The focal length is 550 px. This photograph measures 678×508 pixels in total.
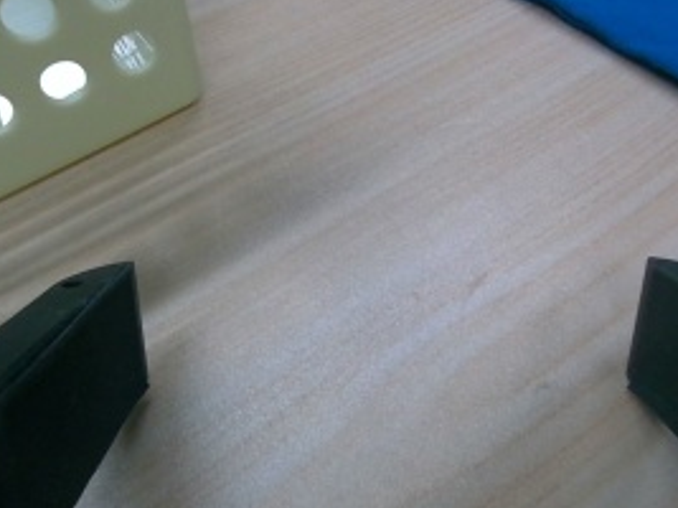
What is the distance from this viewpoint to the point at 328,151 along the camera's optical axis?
0.422 feet

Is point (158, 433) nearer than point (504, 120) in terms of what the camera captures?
Yes

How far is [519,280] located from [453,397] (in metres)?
0.03

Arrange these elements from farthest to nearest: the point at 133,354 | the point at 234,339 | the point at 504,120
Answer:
the point at 504,120 → the point at 234,339 → the point at 133,354

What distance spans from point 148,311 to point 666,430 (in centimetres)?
9.7

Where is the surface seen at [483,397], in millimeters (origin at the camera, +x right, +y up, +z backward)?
(26, -25, -98)

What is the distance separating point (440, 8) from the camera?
0.16 m

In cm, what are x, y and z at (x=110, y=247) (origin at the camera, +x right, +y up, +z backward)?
(-4.8, 0.1, -11.6)

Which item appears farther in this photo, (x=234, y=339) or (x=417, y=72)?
(x=417, y=72)

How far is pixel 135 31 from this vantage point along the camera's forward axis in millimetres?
109

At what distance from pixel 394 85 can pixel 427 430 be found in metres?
0.09

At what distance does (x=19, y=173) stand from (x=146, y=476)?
2.73 inches

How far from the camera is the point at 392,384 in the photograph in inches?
3.92

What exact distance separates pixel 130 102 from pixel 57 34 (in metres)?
0.02

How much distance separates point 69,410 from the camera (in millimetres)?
68

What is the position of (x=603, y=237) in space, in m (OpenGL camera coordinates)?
(0.055, 0.003, -0.115)

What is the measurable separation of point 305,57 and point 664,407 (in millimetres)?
114

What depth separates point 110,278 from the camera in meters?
0.08

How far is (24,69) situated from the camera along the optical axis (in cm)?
10.1

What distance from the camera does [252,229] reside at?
0.385 ft

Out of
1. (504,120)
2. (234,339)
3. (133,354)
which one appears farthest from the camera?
(504,120)

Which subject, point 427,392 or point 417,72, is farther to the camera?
point 417,72

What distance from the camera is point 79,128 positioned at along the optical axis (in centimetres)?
11.8
